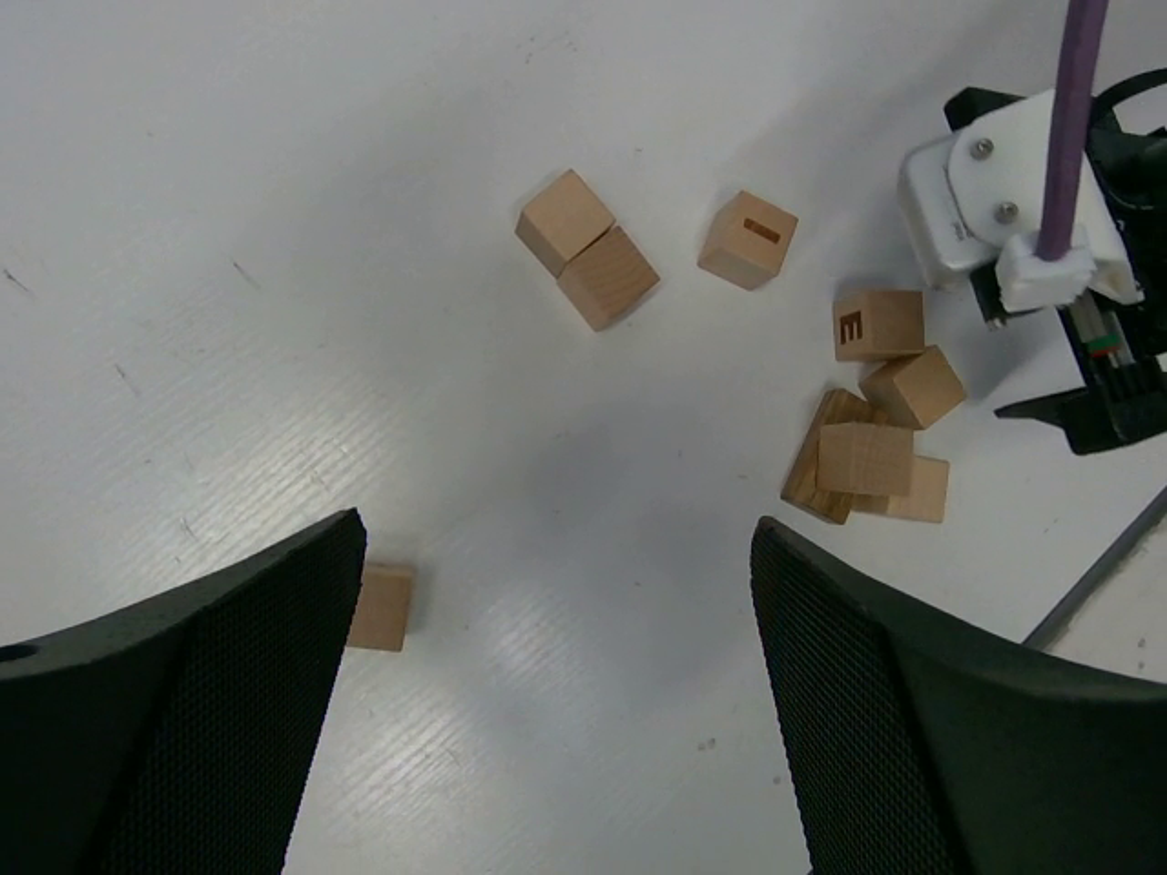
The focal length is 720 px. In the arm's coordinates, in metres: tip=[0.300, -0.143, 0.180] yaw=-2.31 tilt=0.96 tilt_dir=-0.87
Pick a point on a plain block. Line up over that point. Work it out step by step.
Plain block: pixel (609, 277)
Where the gripper would land: (500, 508)
Gap right in the picture ≈ 0.043 m
Gap up in the picture ≈ 0.099 m
Picture right, in the arm's axes = (cos(yaw), sin(yaw)) = (cos(-2.31), sin(-2.31)) = (-0.674, -0.739)
Picture up, in the arm's axes = (-sin(yaw), cos(yaw)) = (0.739, -0.674)
Move = gap right × picture right + gap up × picture up = 0.043 × (-0.674, -0.739) + 0.099 × (0.739, -0.674) = (0.044, -0.099) m
Target = tip + move = (0.300, -0.143) + (0.044, -0.099) = (0.344, -0.242) m
Length of the move = √(0.044² + (-0.099)²) = 0.108 m
Lined up before the move (within 0.02 m)? 0.108 ≥ 0.02, so no
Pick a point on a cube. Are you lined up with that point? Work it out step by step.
Cube: pixel (918, 391)
Where the gripper would land: (500, 508)
Gap right in the picture ≈ 0.192 m
Gap up in the picture ≈ 0.056 m
Picture right, in the arm's axes = (cos(yaw), sin(yaw)) = (cos(-2.31), sin(-2.31)) = (-0.674, -0.739)
Picture up, in the arm's axes = (-sin(yaw), cos(yaw)) = (0.739, -0.674)
Move = gap right × picture right + gap up × picture up = 0.192 × (-0.674, -0.739) + 0.056 × (0.739, -0.674) = (-0.088, -0.180) m
Target = tip + move = (0.300, -0.143) + (-0.088, -0.180) = (0.212, -0.323) m
Length of the move = √((-0.088)² + (-0.180)²) = 0.200 m
Lined up (within 0.02 m)? 0.200 ≥ 0.02, so no
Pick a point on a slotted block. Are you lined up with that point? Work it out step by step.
Slotted block: pixel (877, 323)
Where the gripper would land: (500, 508)
Gap right in the picture ≈ 0.170 m
Gap up in the picture ≈ 0.086 m
Picture right, in the arm's axes = (cos(yaw), sin(yaw)) = (cos(-2.31), sin(-2.31)) = (-0.674, -0.739)
Picture up, in the arm's axes = (-sin(yaw), cos(yaw)) = (0.739, -0.674)
Move = gap right × picture right + gap up × picture up = 0.170 × (-0.674, -0.739) + 0.086 × (0.739, -0.674) = (-0.051, -0.184) m
Target = tip + move = (0.300, -0.143) + (-0.051, -0.184) = (0.249, -0.327) m
Length of the move = √((-0.051)² + (-0.184)²) = 0.191 m
Lined up (within 0.02 m)? 0.191 ≥ 0.02, so no
